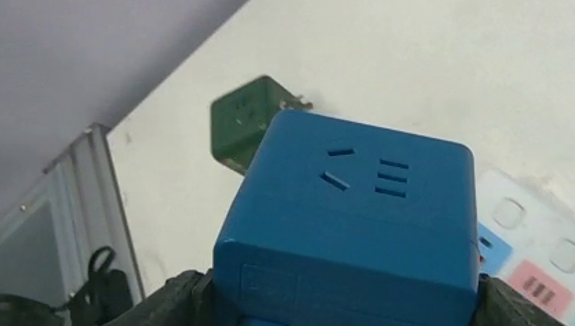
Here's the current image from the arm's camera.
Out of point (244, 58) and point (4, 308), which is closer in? Looks like point (4, 308).
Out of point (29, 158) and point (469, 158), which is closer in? Looks like point (469, 158).
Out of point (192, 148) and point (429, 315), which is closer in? Looks like point (429, 315).
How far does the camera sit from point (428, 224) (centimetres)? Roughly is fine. I'd estimate 13 centimeters.
